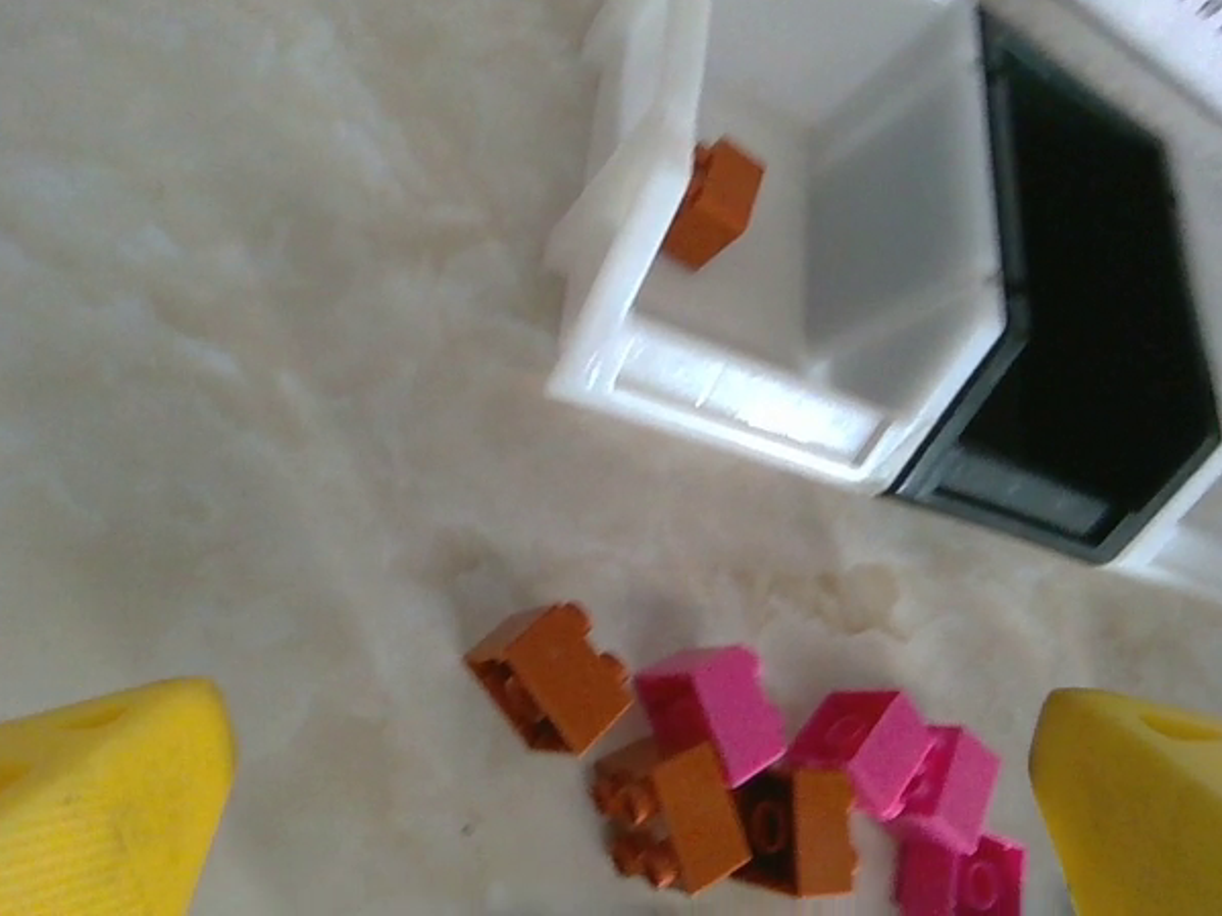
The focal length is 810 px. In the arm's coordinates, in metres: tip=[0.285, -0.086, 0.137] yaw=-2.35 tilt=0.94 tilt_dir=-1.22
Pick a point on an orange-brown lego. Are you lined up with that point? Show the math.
Orange-brown lego: pixel (559, 690)
Where the gripper would land if it went straight down: (367, 730)
Gap right in the image ≈ 0.035 m
Gap up in the image ≈ 0.010 m
Image right, in the arm's axes = (cos(yaw), sin(yaw)) = (cos(-2.35), sin(-2.35)) = (-0.703, -0.711)
Image up, in the arm's axes = (-sin(yaw), cos(yaw)) = (0.711, -0.703)
Move = gap right · image right + gap up · image up = 0.035 · (-0.703, -0.711) + 0.010 · (0.711, -0.703) = (-0.017, -0.032) m
Target = tip + move = (0.285, -0.086) + (-0.017, -0.032) = (0.268, -0.118) m
Length of the move = √((-0.017)² + (-0.032)²) = 0.036 m
Lined up (within 0.02 m)? 0.036 ≥ 0.02, so no
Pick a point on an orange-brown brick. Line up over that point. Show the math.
Orange-brown brick: pixel (676, 835)
Where the gripper would land if it went straight down: (367, 730)
Gap right in the image ≈ 0.068 m
Gap up in the image ≈ -0.023 m
Image right, in the arm's axes = (cos(yaw), sin(yaw)) = (cos(-2.35), sin(-2.35)) = (-0.703, -0.711)
Image up, in the arm's axes = (-sin(yaw), cos(yaw)) = (0.711, -0.703)
Move = gap right · image right + gap up · image up = 0.068 · (-0.703, -0.711) + (-0.023) · (0.711, -0.703) = (-0.064, -0.032) m
Target = tip + move = (0.285, -0.086) + (-0.064, -0.032) = (0.221, -0.118) m
Length of the move = √((-0.064)² + (-0.032)²) = 0.072 m
Lined up before the move (within 0.02 m)? 0.072 ≥ 0.02, so no
